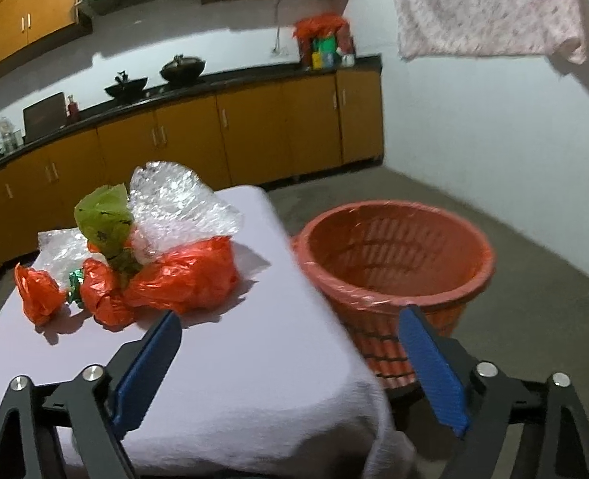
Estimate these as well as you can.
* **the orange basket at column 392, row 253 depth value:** 529 mm.
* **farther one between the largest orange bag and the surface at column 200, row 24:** The surface at column 200, row 24.
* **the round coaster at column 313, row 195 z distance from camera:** No round coaster in this image.
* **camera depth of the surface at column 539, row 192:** 995 mm.
